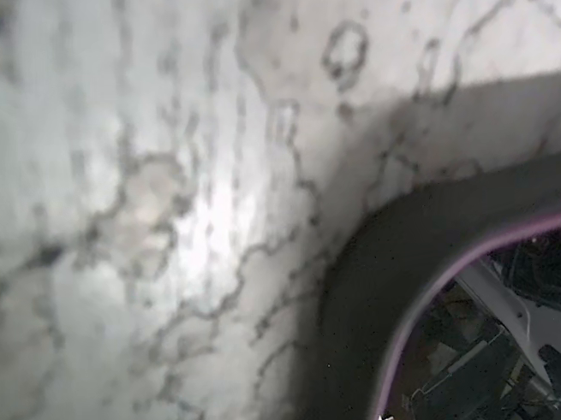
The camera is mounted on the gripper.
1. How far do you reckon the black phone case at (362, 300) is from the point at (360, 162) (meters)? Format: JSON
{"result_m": 0.014}
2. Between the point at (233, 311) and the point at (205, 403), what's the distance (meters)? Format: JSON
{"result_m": 0.011}
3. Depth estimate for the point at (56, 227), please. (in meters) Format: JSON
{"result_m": 0.046}
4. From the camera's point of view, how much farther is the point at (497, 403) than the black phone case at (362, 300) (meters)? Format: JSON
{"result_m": 0.039}
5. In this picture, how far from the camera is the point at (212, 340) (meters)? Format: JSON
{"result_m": 0.060}
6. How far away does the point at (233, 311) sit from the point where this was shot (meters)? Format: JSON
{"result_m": 0.060}
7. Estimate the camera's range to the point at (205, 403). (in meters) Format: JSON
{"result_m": 0.064}
